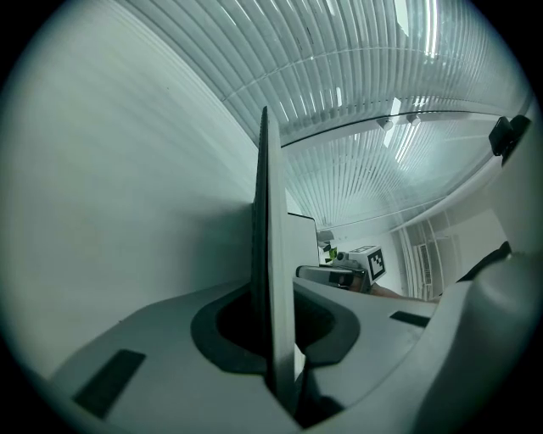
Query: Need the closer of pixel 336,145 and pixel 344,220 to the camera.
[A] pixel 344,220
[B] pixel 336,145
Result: B
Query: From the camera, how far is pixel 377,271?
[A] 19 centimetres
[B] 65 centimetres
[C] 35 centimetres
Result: A
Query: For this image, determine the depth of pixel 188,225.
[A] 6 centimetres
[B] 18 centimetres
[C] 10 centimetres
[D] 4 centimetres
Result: C
